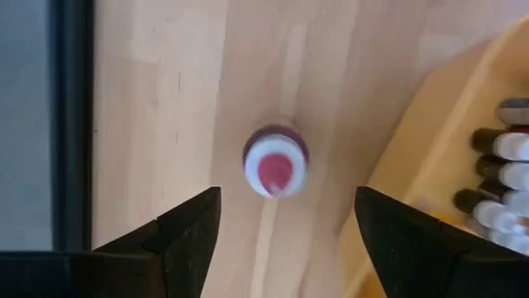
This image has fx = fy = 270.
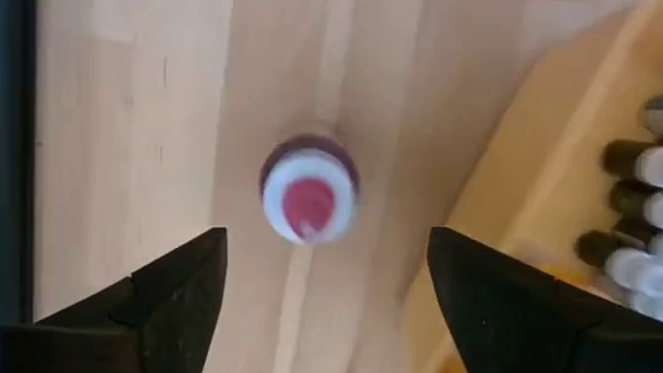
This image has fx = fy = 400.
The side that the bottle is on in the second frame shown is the right.
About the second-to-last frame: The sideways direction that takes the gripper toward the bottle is right.
